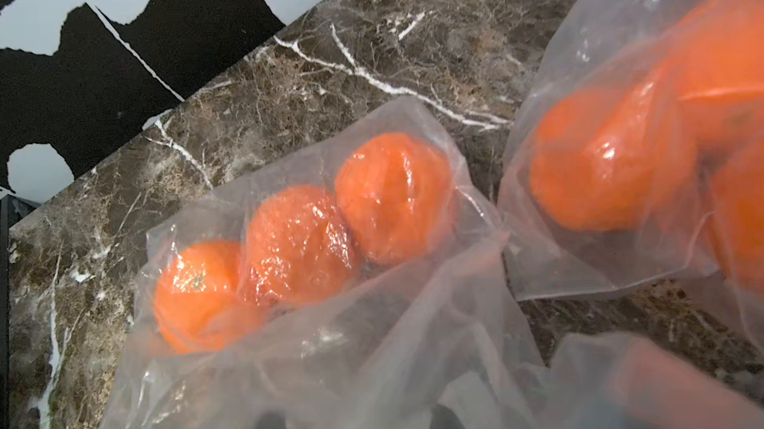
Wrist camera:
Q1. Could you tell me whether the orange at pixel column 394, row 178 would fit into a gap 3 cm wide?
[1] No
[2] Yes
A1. 1

